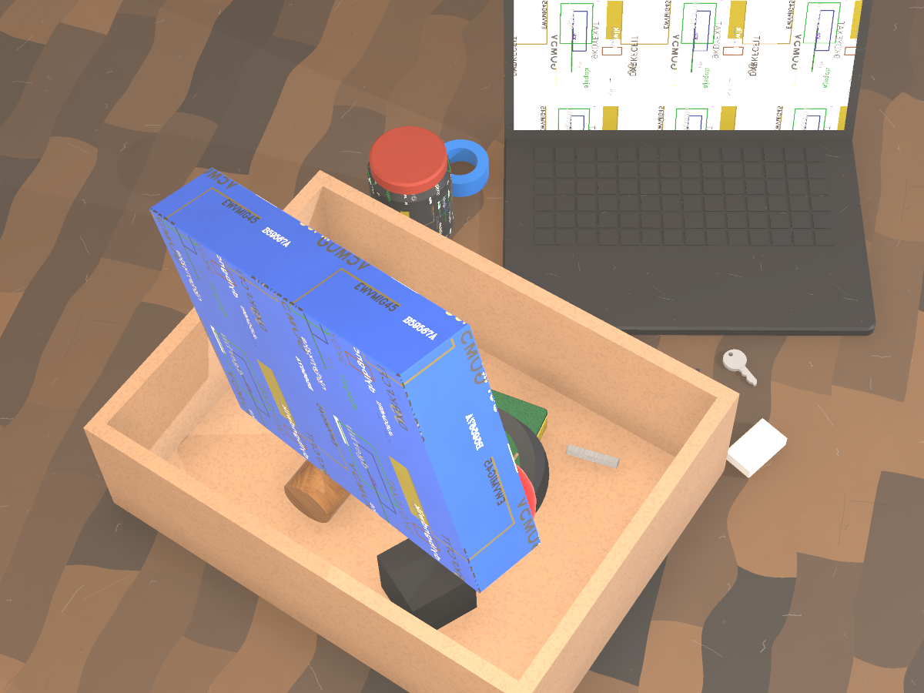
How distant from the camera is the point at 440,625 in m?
1.348

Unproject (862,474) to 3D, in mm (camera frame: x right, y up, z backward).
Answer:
(326, -105, -1420)

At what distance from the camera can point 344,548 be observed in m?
1.392

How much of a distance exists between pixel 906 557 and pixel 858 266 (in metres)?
0.276

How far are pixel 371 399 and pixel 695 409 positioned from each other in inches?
13.54

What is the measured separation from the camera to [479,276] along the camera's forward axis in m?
1.403

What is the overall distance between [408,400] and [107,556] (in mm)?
446

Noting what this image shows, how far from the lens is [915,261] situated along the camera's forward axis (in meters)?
1.535

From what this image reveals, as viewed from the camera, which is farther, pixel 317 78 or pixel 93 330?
pixel 317 78

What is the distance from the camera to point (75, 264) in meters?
1.558

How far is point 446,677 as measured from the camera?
1248 mm

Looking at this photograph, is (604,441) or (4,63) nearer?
(604,441)

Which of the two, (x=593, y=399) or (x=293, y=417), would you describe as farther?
(x=593, y=399)

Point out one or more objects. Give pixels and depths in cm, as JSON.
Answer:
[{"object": "box", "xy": [353, 374], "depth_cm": 110.7}]

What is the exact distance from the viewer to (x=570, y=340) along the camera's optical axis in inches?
54.77

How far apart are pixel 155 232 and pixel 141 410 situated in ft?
0.865

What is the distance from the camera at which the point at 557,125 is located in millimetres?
1598

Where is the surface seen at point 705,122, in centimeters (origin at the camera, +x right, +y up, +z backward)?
(22.3, 20.5, -159.2)
